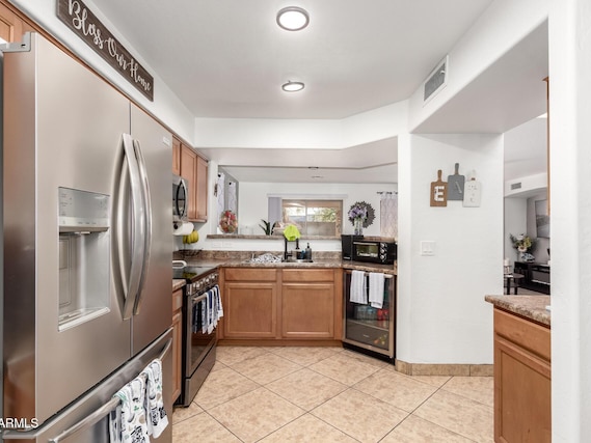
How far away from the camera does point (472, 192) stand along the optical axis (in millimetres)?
2678

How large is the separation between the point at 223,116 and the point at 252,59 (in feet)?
3.87

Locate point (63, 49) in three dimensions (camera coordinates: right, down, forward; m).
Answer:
(-1.09, -0.81, 1.48)

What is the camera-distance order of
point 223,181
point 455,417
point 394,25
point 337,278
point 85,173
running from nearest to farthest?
point 85,173, point 394,25, point 455,417, point 337,278, point 223,181

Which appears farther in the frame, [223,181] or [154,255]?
[223,181]

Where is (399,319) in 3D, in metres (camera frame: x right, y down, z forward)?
(0.93, 0.88, 2.81)

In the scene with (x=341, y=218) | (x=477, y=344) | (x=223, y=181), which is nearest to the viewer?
(x=477, y=344)

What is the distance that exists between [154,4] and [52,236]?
55.2 inches

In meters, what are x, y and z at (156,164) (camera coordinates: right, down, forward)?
(-0.62, -0.25, 1.39)

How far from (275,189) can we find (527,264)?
620cm

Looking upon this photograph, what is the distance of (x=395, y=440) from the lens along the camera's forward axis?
1839mm

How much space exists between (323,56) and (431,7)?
2.30 ft

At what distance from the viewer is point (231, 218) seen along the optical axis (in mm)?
4125

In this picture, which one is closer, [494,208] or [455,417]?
[455,417]

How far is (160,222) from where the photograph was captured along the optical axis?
142 centimetres

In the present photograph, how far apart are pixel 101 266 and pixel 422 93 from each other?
245cm

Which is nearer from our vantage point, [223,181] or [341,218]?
[223,181]

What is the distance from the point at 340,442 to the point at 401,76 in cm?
250

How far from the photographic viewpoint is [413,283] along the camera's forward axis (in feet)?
8.86

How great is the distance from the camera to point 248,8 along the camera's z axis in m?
1.64

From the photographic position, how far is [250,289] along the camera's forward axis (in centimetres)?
324

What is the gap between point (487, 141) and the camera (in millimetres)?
2715

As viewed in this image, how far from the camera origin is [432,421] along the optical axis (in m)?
2.03
